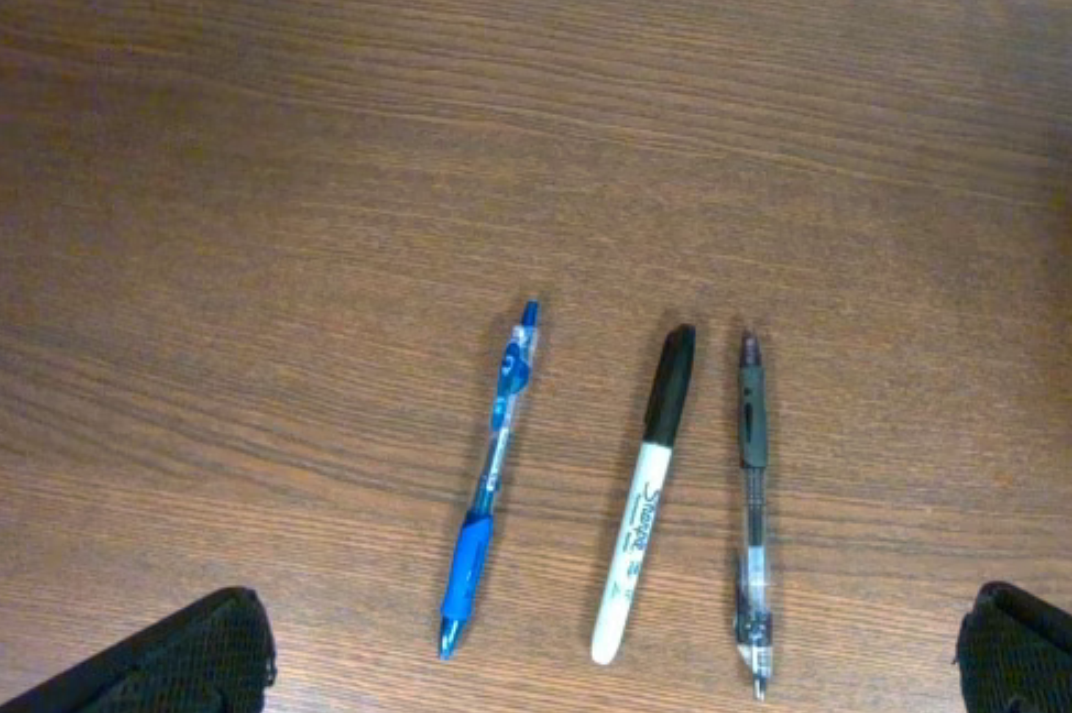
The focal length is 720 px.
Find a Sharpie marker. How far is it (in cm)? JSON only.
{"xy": [676, 357], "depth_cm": 28.8}
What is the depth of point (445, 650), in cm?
27.4
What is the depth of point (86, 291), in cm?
30.2
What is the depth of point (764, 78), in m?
0.318
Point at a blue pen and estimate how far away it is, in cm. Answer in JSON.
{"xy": [516, 370], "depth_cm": 28.6}
